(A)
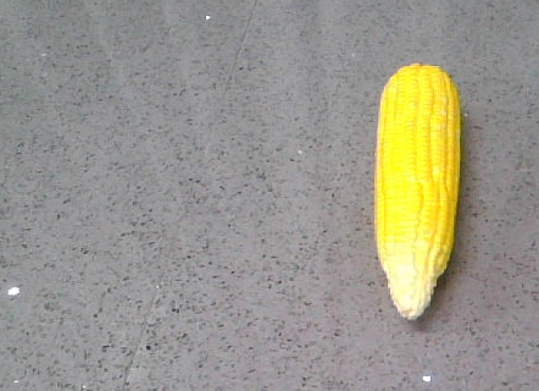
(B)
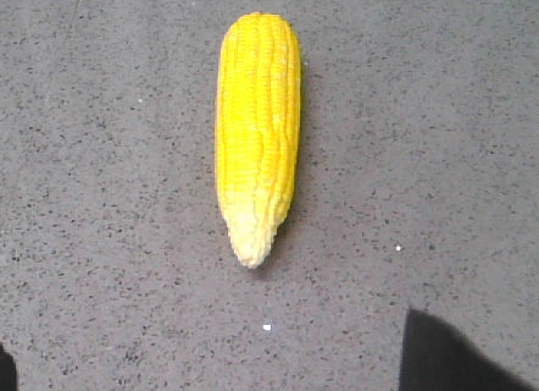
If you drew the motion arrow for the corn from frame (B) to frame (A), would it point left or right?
right
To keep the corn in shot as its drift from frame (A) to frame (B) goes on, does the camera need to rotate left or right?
left
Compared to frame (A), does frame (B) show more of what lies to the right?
yes
